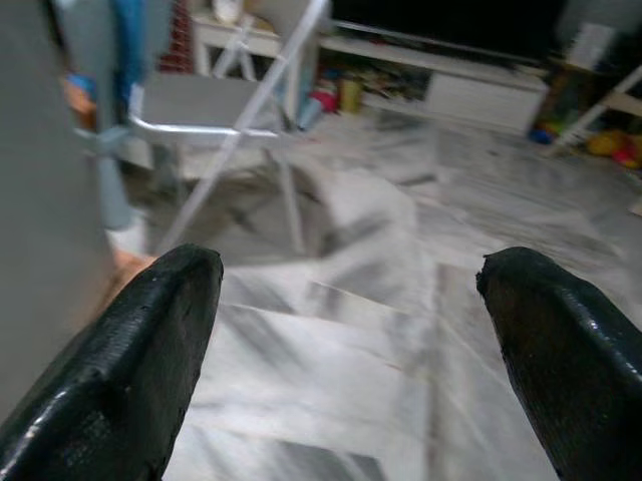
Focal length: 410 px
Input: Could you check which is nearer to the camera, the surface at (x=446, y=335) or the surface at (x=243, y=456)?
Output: The surface at (x=243, y=456)
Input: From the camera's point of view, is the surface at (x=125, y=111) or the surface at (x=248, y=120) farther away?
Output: The surface at (x=125, y=111)
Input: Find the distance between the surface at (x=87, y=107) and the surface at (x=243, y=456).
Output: 899 millimeters
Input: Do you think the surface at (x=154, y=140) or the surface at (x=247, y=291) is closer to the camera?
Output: The surface at (x=154, y=140)
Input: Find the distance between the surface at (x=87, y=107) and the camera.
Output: 1022 millimeters
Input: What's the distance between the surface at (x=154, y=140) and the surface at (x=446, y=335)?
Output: 851 millimeters
